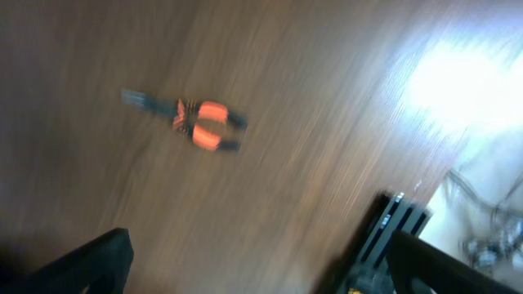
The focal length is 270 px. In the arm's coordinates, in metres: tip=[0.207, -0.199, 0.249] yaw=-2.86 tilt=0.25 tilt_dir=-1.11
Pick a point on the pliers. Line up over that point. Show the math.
Pliers: at (207, 110)
Going straight down, the gripper lands at: (269, 136)
Error right in the image ≈ -0.080 m
Error up in the image ≈ 0.034 m
Image right, in the arm's axes = (cos(yaw), sin(yaw)) = (cos(-2.86), sin(-2.86)) = (-0.961, -0.278)
Image up, in the arm's axes = (-sin(yaw), cos(yaw)) = (0.278, -0.961)
Move = error right * image right + error up * image up = -0.080 * (-0.961, -0.278) + 0.034 * (0.278, -0.961) = (0.086, -0.010) m
Goal = tip + move = (0.207, -0.199) + (0.086, -0.010) = (0.293, -0.209) m
Distance to move = sqrt(0.086^2 + (-0.010)^2) = 0.087 m
Lined up to begin with (within 0.02 m)? 0.087 >= 0.02, so no
